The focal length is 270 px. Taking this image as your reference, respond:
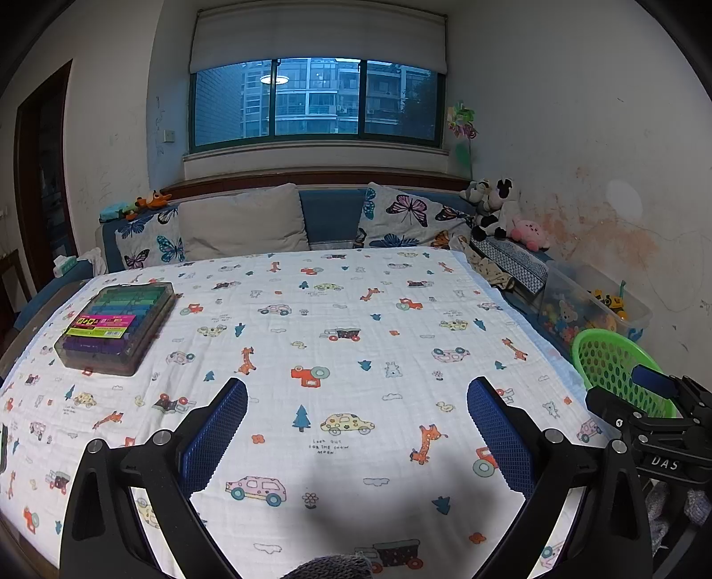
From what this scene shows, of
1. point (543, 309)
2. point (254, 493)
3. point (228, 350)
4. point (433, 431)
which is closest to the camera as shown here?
point (254, 493)

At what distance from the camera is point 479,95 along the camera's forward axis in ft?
4.38

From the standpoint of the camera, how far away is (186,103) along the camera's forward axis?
138.1 cm

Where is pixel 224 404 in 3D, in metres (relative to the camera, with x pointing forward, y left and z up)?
(0.081, 0.044, -0.034)

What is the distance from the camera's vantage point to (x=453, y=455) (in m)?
0.22

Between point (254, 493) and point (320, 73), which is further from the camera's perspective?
point (320, 73)

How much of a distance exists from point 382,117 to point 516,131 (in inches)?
43.01

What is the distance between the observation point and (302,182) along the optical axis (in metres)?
1.48

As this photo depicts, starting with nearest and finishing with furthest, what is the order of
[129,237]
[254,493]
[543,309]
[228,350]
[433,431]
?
[254,493]
[433,431]
[228,350]
[543,309]
[129,237]

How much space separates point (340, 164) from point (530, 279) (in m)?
1.50

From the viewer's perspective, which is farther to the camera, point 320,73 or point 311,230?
point 320,73

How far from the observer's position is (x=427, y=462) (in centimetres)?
21.7

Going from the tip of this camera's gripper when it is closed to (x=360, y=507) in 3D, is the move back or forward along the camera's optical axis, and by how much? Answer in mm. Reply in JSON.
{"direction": "forward", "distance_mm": 49}

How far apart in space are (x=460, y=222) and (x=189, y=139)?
206.1 cm

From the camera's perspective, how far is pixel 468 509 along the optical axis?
0.17 metres

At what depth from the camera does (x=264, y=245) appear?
44.98 inches

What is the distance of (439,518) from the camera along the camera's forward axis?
0.17 metres

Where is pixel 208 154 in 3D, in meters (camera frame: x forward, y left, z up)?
(1.590, 1.080, 1.094)

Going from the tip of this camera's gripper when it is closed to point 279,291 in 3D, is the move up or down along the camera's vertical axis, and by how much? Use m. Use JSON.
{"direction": "up", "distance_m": 0.056}

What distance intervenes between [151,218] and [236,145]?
100.4 centimetres

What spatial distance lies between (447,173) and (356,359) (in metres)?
2.14

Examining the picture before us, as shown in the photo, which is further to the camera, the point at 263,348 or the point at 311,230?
the point at 311,230

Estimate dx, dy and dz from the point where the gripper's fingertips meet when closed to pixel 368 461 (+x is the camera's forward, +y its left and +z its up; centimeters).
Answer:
(8.9, -1.2, -10.9)

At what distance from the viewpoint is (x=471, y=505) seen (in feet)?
0.57

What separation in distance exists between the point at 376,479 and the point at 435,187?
5.795 feet

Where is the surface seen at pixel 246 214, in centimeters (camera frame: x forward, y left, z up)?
(109.6, 47.5, 38.7)

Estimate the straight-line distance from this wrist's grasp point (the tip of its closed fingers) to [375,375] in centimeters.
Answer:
19.2
